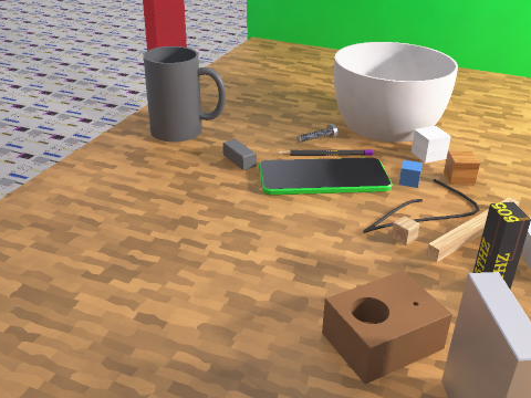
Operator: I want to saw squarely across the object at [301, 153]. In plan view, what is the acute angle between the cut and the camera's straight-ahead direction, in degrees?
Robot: 2
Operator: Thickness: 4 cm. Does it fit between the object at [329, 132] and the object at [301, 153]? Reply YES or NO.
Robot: NO.
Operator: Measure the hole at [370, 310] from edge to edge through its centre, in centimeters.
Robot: 3
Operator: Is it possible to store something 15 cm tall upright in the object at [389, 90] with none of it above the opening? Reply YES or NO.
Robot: NO.
